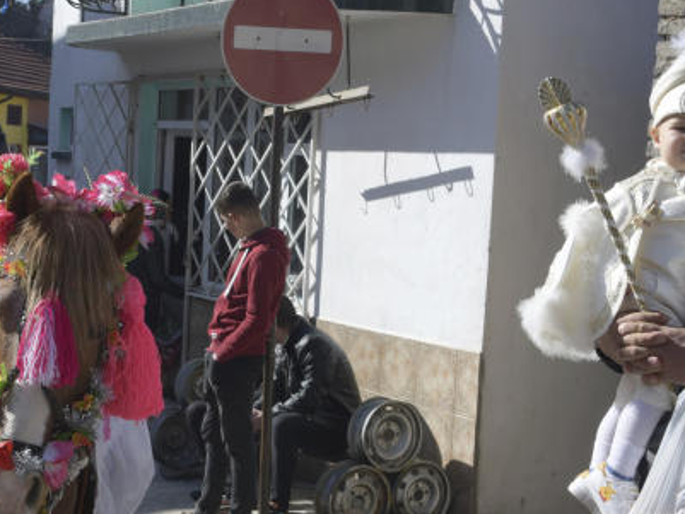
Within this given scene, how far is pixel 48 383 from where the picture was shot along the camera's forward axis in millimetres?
2795

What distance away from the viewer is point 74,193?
10.6 ft

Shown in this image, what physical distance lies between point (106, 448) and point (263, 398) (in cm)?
295

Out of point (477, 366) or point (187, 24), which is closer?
point (477, 366)

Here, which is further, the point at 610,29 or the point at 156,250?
the point at 156,250

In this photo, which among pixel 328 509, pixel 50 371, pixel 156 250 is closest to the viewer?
pixel 50 371

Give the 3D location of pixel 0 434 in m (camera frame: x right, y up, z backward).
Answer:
(-0.88, -0.47, -2.77)

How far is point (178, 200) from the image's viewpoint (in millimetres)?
10651

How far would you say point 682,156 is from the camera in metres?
3.04

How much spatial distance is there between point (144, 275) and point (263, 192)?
1.30 m

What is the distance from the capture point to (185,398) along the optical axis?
8568mm

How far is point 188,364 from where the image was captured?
849cm

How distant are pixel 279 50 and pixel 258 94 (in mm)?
269

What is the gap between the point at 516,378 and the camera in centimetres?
744

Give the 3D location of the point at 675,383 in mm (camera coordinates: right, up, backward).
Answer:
(833, -317, -3008)

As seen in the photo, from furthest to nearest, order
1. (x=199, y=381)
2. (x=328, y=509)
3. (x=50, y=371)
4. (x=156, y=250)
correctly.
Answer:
(x=156, y=250) > (x=199, y=381) > (x=328, y=509) > (x=50, y=371)

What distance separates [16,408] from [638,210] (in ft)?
5.67

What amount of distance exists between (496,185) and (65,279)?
15.1 feet

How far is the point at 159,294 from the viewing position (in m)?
9.69

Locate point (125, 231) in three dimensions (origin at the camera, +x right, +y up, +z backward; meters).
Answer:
(-0.65, 0.07, -3.25)

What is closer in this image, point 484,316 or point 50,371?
point 50,371

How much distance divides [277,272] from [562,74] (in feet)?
8.07

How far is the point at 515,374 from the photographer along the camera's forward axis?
292 inches
